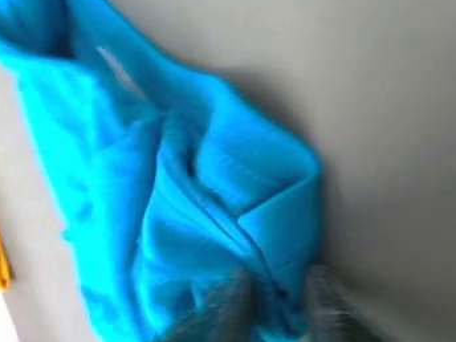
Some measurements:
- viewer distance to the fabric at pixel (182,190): 145 millimeters
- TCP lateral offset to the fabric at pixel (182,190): 27 millimeters left
